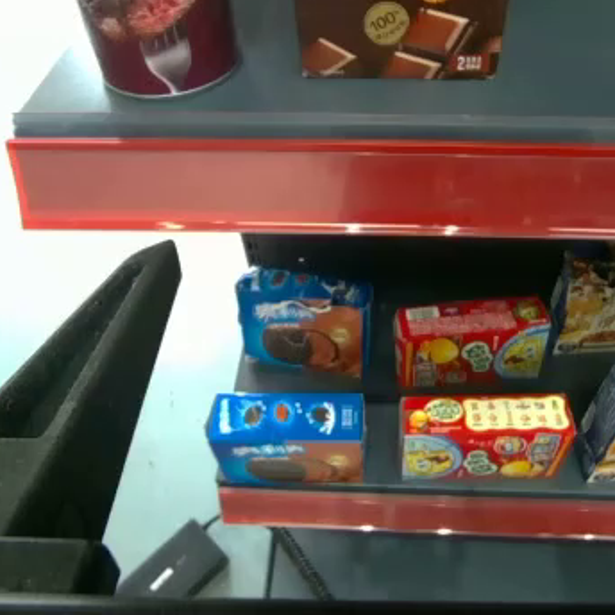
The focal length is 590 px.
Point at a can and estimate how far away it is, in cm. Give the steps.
Pixel: (154, 13)
Opposite edges: (90, 34), (233, 34)
Size in the image = 233 - 90 = 143 px
Physical size ≈ 6.1 cm
Depth = focal length · physical size / size in the image = 590 · 6.1 / 143 = 25.2 cm
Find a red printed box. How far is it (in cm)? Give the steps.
Pixel: (463, 340)
Opposite edges: (395, 347), (548, 336)
Size in the image = √((548 - 395)² + (347 - 336)²) = 153 px
Physical size ≈ 15.4 cm
Depth = focal length · physical size / size in the image = 590 · 15.4 / 153 = 59.4 cm
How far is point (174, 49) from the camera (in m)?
0.254
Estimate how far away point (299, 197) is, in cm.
26.1
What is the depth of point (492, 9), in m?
0.249
